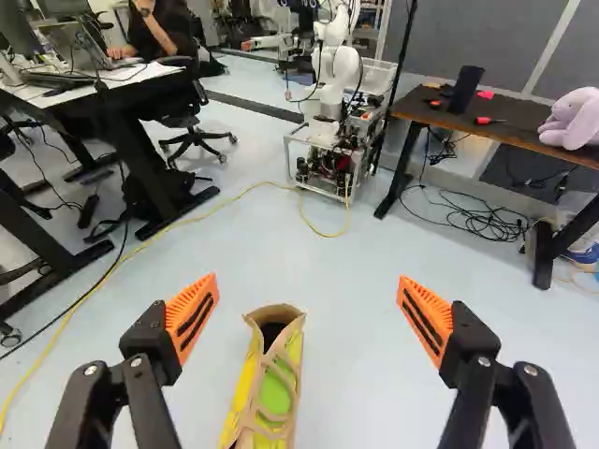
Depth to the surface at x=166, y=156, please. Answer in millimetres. About 2057 mm.
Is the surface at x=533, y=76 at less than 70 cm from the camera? Nope.
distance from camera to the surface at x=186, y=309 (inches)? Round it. About 5 in.
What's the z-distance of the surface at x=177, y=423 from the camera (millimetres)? About 748 mm.
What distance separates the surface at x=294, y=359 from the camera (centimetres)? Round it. About 80 cm.
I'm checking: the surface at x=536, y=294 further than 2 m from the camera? Nope.
